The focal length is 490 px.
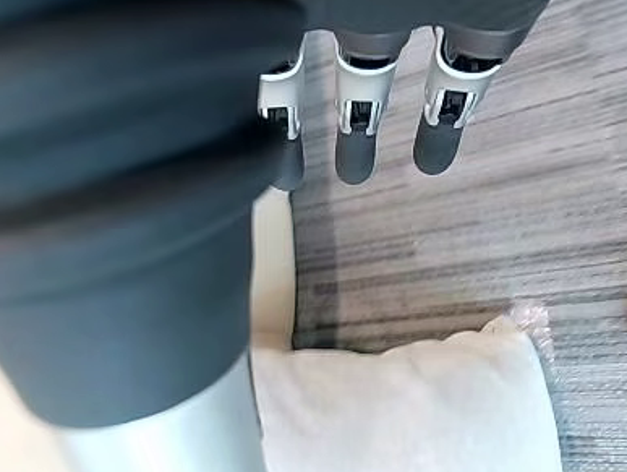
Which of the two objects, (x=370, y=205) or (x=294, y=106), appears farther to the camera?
(x=370, y=205)

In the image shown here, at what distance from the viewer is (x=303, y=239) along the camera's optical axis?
2.314ft

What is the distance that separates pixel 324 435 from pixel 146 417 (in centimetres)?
34.0

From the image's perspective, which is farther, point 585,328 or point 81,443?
point 585,328

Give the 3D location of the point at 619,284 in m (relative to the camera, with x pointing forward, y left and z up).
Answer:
(0.514, -0.322, -0.051)

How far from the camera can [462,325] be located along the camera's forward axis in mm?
581

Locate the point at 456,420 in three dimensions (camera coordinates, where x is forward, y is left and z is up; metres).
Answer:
(0.424, -0.122, -0.158)

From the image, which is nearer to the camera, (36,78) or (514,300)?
(36,78)

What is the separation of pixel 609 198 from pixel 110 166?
0.592 metres

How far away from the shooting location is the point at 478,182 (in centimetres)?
59.9

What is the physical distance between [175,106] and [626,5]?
2.222 ft

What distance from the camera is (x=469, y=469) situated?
0.407 metres

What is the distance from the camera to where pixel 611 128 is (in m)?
0.541

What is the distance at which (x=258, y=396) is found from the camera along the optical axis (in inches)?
15.04

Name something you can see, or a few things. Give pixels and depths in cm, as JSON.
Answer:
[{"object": "white cushion", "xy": [423, 463], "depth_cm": 39.3}]

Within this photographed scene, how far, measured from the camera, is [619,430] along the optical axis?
0.494 metres

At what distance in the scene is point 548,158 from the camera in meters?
0.567

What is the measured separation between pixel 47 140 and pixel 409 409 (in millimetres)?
411
